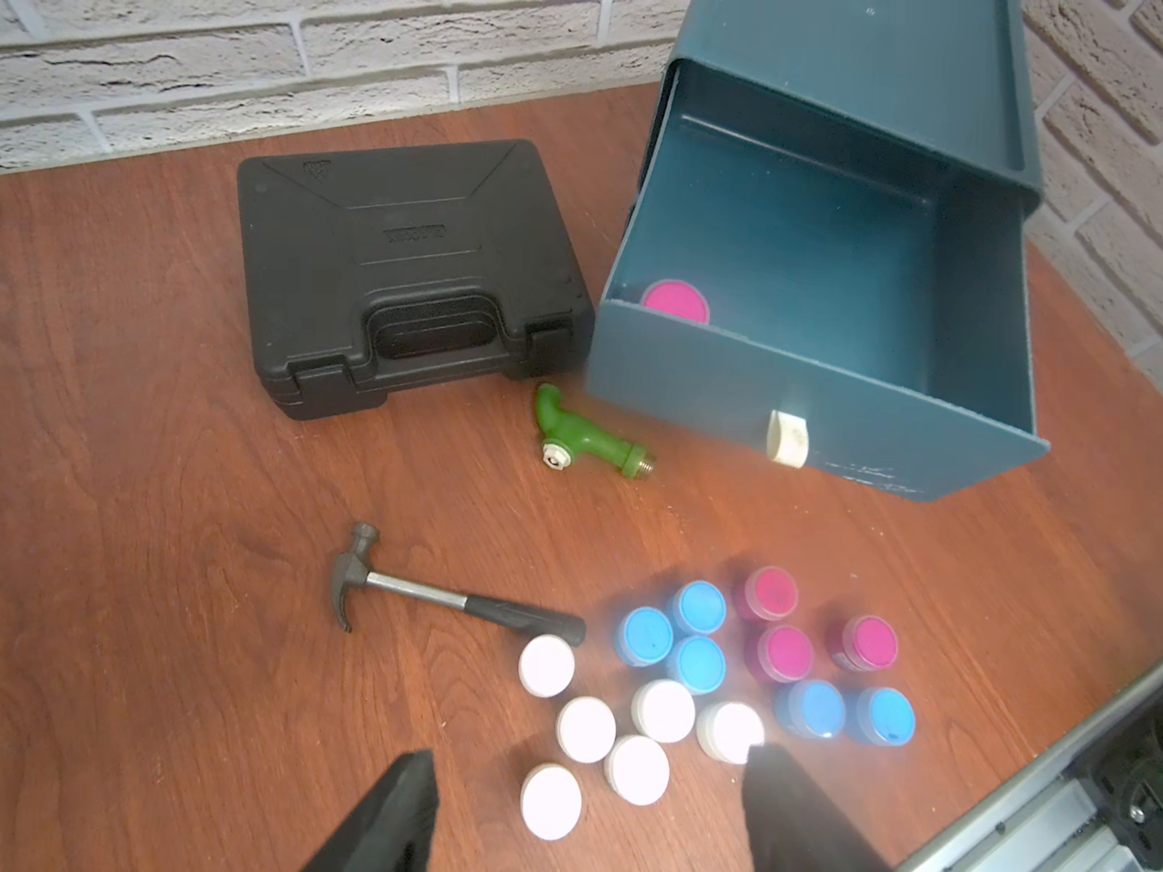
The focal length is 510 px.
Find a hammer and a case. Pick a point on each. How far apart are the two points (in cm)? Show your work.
Hammer: pixel (427, 591), depth ≈ 34.4 cm
Case: pixel (412, 270), depth ≈ 36.9 cm
Difference across the image ≈ 21.1 cm
Depth difference = 36.9 - 34.4 = 2.5 cm
Straight-line distance = √(difference across the image² + depth difference²) = √(21.1² + 2.5²) = 21.2 cm
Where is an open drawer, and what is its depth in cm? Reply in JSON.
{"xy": [865, 421], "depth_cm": 20.8}
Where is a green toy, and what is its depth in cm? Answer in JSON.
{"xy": [588, 433], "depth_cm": 39.0}
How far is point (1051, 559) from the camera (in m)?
0.443
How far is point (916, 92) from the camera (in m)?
0.244
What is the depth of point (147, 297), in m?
0.407
